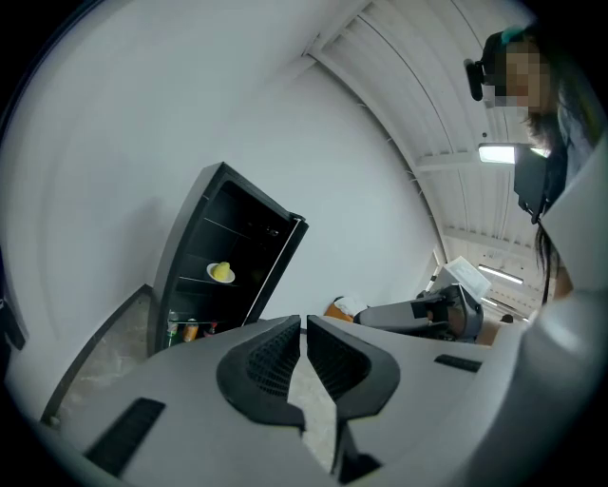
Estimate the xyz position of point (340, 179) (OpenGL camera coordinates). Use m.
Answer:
(0.356, 0.642, -1.333)

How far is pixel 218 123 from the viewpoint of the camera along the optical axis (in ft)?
2.521

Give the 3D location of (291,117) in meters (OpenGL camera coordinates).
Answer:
(-0.116, 1.090, -1.000)

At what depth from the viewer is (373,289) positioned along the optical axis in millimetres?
1965

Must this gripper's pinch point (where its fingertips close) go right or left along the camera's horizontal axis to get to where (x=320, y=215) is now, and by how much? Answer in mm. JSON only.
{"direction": "right", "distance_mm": 142}

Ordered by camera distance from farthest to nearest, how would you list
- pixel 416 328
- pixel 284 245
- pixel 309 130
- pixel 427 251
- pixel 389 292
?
pixel 427 251, pixel 389 292, pixel 309 130, pixel 284 245, pixel 416 328

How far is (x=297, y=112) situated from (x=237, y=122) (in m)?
0.533

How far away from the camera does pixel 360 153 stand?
4.509 ft

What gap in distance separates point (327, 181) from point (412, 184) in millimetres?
1716

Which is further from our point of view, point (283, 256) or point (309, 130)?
point (309, 130)

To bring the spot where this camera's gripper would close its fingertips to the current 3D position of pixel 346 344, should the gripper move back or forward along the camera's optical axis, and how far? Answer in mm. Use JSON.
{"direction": "back", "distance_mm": 45}

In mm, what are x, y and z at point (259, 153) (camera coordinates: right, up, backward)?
(-348, 701, -982)

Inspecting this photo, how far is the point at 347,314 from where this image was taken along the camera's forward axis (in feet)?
4.919

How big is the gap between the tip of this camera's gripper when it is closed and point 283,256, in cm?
50.6

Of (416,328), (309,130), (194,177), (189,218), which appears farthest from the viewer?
(309,130)

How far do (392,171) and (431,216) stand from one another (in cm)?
174.2

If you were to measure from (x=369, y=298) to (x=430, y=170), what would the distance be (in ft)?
6.949

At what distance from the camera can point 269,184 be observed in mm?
1073

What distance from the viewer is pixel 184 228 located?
33.2cm

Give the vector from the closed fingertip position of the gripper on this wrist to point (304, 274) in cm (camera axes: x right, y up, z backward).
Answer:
(-1.0, -24.9, -128.5)

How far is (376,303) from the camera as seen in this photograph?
2105mm

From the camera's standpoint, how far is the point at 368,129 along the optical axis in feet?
4.447

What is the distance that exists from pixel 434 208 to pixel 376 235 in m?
1.775

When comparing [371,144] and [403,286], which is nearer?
[371,144]

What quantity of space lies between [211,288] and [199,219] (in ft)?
1.860

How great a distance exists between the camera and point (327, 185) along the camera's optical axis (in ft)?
4.229
